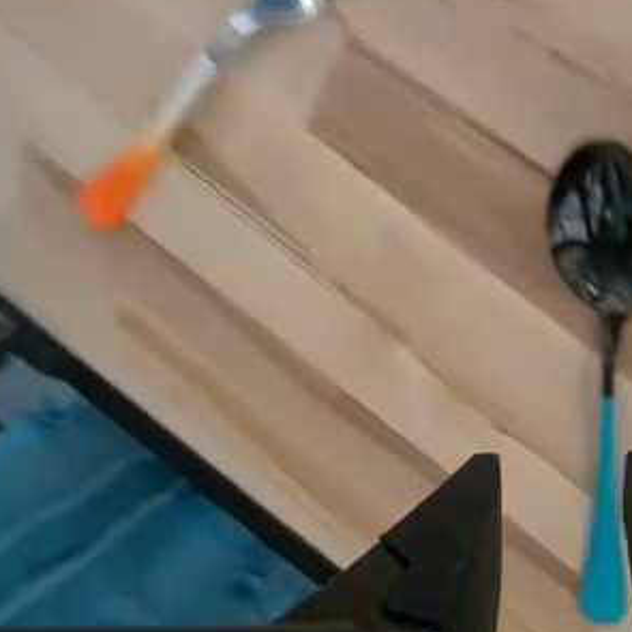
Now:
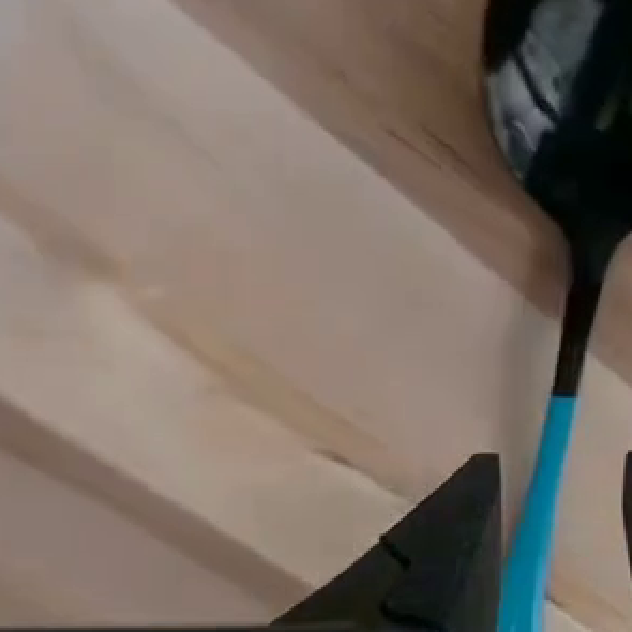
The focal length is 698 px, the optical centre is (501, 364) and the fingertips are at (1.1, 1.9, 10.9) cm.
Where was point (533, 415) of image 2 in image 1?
[595, 408]
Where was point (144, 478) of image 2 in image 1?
[415, 443]
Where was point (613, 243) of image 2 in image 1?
[622, 319]
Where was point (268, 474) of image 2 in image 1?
[473, 440]
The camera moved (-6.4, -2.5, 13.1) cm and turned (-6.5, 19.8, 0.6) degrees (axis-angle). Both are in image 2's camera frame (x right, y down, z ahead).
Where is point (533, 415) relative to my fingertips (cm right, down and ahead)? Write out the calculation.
Match in image 1: (595, 408)
Lens distortion: small
Without the rotation = (595, 408) rotated by (6.5, -19.8, -0.6) degrees = (351, 328)
Parallax in x = 351 - 533 = -182 px
Pixels from centre = 351 - 501 = -150 px
Depth = (focal length * move right - pixels from centre * move ahead) / parallax = (698 * (-6.4) - (-150) * 13.1) / (-182) = (-4467.2 - (-1965)) / (-182) = -2502.2 / (-182) = 13.7 cm
Right of the camera = (x - centre x) * depth / focal length = (533 - 501) * 13.7 / 698 = 0.6 cm
Down from the camera = (y - centre y) * depth / focal length = (415 - 364) * 13.7 / 698 = 1.0 cm
From the fingertips = (right, down, depth) - fingertips = (0.6, 1.0, 13.7) - (1.1, 1.9, 10.9) = (-0.5, -0.9, 2.8) cm
Is that point where the fingertips would close? no
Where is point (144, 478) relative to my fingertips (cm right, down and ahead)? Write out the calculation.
Match in image 1: (415, 443)
Lens distortion: small
Without the rotation = (415, 443) rotated by (6.5, -19.8, -0.6) degrees = (150, 369)
Parallax in y = 369 - 478 = -109 px
Pixels from centre = 369 - 364 = 5 px
Depth = (focal length * move down - pixels from centre * move ahead) / parallax = (698 * (-2.5) - 5 * 13.1) / (-109) = (-1745 - 65.5) / (-109) = -1810.5 / (-109) = 16.6 cm
Right of the camera = (x - centre x) * depth / focal length = (144 - 501) * 16.6 / 698 = -8.5 cm
Down from the camera = (y - centre y) * depth / focal length = (478 - 364) * 16.6 / 698 = 2.7 cm
From the fingertips = (right, down, depth) - fingertips = (-8.5, 2.7, 16.6) - (1.1, 1.9, 10.9) = (-9.6, 0.8, 5.7) cm
Is that point where the fingertips would close? no
